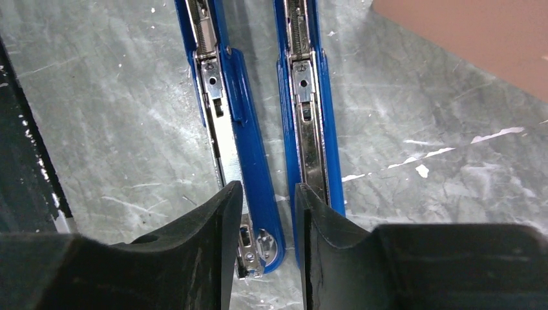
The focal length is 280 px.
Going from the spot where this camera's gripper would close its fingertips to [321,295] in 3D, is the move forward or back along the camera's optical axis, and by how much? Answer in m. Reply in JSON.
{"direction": "back", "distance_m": 0.080}

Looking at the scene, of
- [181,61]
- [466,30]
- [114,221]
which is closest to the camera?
[466,30]

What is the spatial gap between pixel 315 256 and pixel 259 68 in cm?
13.9

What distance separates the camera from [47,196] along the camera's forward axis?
0.215 m

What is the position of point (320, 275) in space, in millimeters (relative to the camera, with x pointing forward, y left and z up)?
(69, -10, -30)

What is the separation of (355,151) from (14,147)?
10.02 inches

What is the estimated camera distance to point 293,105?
0.517 feet

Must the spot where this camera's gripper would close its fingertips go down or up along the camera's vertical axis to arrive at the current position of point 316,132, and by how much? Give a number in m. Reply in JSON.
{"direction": "up", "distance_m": 0.031}

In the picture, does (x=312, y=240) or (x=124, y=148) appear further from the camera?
(x=124, y=148)

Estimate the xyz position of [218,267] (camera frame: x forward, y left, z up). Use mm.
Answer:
(97, 21, -40)

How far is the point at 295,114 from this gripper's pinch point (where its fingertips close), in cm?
4.4

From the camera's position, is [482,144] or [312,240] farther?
[482,144]

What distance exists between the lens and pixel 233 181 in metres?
0.152

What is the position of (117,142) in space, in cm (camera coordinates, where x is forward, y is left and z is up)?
(20.3, 11.7, 0.8)

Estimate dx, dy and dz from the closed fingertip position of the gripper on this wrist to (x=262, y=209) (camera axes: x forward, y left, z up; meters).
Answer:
(0.035, 0.005, -0.018)

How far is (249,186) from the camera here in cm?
17.8

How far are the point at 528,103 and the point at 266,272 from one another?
7.81 inches

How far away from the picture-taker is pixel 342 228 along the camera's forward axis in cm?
8.2

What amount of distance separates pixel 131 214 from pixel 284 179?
0.388ft

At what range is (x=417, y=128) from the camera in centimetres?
17.8

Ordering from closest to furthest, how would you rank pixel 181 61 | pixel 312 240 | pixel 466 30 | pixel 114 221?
pixel 312 240
pixel 466 30
pixel 181 61
pixel 114 221

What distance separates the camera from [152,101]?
0.196 metres

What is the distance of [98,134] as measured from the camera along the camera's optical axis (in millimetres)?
204

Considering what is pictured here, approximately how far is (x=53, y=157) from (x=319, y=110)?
203 mm

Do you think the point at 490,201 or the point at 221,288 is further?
the point at 490,201

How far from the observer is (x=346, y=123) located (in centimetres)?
18.2

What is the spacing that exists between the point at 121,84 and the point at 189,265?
0.176 metres
